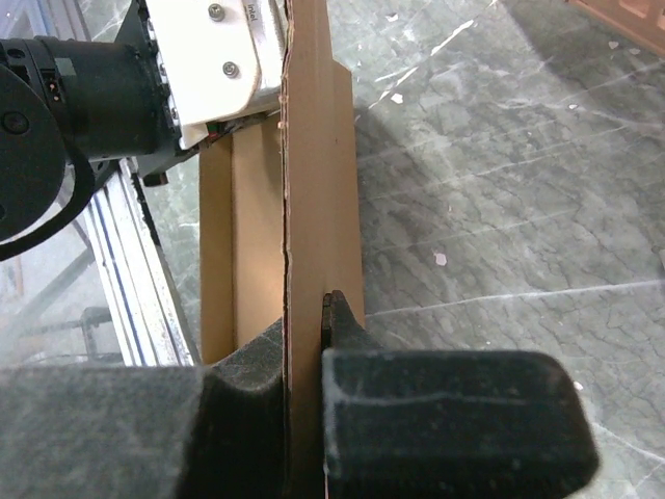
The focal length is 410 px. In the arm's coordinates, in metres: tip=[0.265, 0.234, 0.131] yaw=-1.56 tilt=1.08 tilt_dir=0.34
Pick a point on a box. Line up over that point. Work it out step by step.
Box: pixel (303, 218)
Going straight down, the gripper lands at: (434, 291)
Error right in the picture ≈ 0.023 m (measured in the arm's xy plane; from this camera angle, the point appears left of the landing spot)
Error up in the picture ≈ 0.018 m
Picture right, in the arm's axes = (cos(yaw), sin(yaw)) = (cos(-1.56), sin(-1.56)) = (0.011, -1.000)
Picture up, in the arm's axes = (-sin(yaw), cos(yaw)) = (1.000, 0.011)
Move = error right · picture right + error up · picture up = 0.023 · (0.011, -1.000) + 0.018 · (1.000, 0.011) = (0.018, -0.023) m
Target = tip + move = (0.265, 0.234) + (0.018, -0.023) = (0.283, 0.211) m
Distance to move = √(0.018² + (-0.023)²) = 0.029 m
Lined up to begin with (within 0.02 m)? 0.029 ≥ 0.02, so no
